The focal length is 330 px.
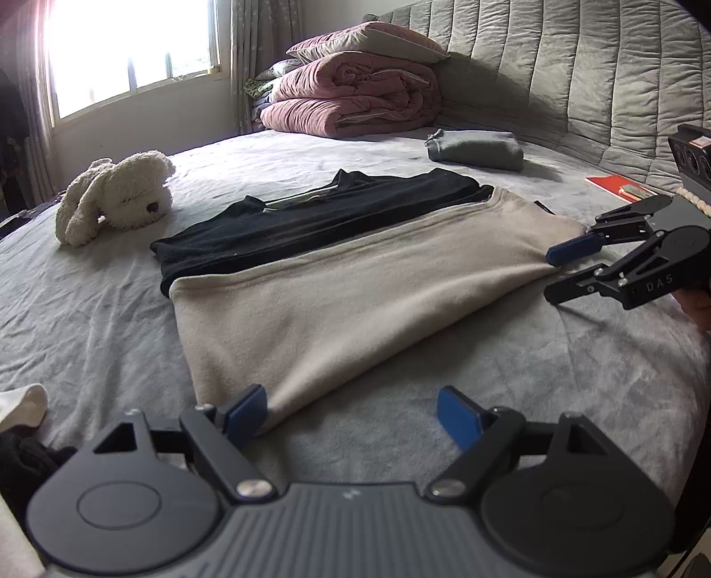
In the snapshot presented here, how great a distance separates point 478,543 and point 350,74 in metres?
1.175

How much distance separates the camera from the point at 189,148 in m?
2.047

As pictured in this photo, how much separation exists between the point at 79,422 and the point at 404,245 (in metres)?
0.283

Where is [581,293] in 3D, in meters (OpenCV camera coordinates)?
(0.164, -0.014, 0.194)

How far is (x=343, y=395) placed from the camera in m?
0.161

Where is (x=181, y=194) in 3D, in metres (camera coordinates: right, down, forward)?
(-0.317, -0.223, 0.540)

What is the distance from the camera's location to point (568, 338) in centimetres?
18.1

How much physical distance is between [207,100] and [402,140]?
195.8cm

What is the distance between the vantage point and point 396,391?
6.30 inches

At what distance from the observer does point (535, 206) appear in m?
0.328

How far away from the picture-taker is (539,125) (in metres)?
0.766

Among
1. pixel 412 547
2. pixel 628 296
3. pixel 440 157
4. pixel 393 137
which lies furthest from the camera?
pixel 393 137

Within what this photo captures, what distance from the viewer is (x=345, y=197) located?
393mm

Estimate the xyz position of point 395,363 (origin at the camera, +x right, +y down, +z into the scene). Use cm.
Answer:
(2.5, 2.7, 17.7)

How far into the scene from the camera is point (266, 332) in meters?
0.199

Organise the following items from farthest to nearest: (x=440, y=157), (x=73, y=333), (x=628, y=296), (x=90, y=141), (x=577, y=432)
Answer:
(x=90, y=141)
(x=440, y=157)
(x=73, y=333)
(x=628, y=296)
(x=577, y=432)

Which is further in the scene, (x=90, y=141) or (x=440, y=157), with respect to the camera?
(x=90, y=141)

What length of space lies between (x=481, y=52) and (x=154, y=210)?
115.7 centimetres

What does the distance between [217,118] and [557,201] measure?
2438 mm

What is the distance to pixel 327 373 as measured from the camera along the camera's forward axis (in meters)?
0.169

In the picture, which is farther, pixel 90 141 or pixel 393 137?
pixel 90 141

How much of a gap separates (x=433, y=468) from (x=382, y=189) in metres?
0.361

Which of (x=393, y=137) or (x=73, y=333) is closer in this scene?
(x=73, y=333)
